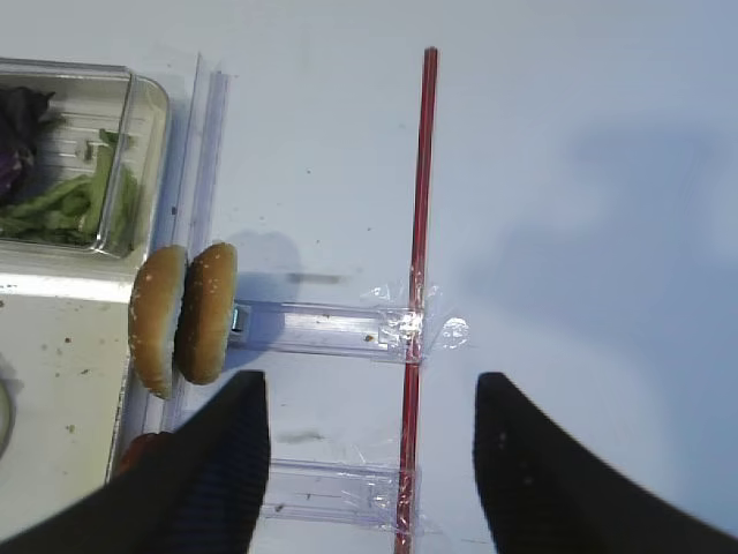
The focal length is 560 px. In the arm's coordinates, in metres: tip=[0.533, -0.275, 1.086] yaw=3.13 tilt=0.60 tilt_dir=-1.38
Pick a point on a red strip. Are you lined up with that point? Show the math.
Red strip: at (406, 495)
Spot straight below the gripper: (422, 391)
Error right in the image ≈ -0.011 m
Error up in the image ≈ -0.068 m
Image right, in the arm's axes = (cos(yaw), sin(yaw)) = (cos(3.13), sin(3.13)) = (-1.000, 0.012)
Image up, in the arm's axes = (-sin(yaw), cos(yaw)) = (-0.012, -1.000)
Move = error right · image right + error up · image up = -0.011 · (-1.000, 0.012) + (-0.068) · (-0.012, -1.000) = (0.012, 0.068) m
Goal = tip + move = (0.533, -0.275) + (0.012, 0.068) = (0.545, -0.207) m
Distance to move = √(0.012² + 0.068²) = 0.069 m
Lined up (within 0.02 m)? 0.069 ≥ 0.02, so no
